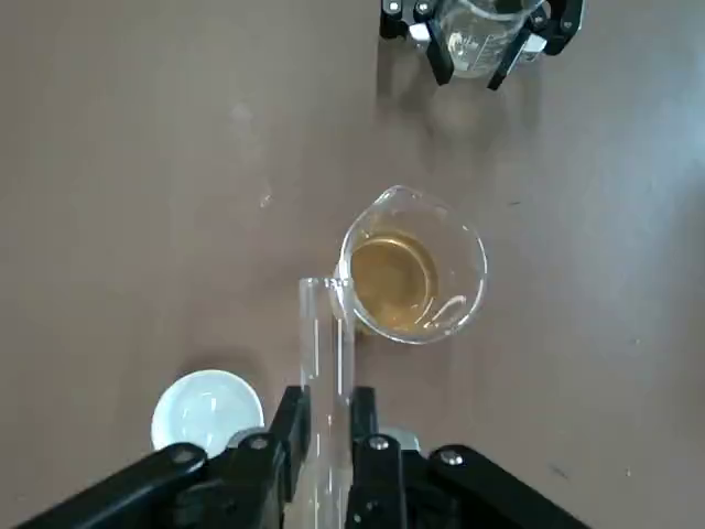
[request] Need depth of the point at (480, 457) from the camera. In mm, please. A rough figure will do. Number only.
[reply] 103
[request] how far is it the point at (58, 370) to the point at (242, 363)
In mm, please. A rough figure will do. Number only.
[reply] 117
[request] In the actual world, the point at (480, 457) is how far from the point at (431, 74)? In mm, please. A rough figure will do. Number only.
[reply] 322
[request] Work out how far the point at (443, 177) is from the point at (9, 294). In mm, please. A rough figure will do. Number only.
[reply] 314
[request] What's the z-distance of the point at (242, 363) from the camera? In mm, please. A rough figure will do. Number only.
[reply] 293
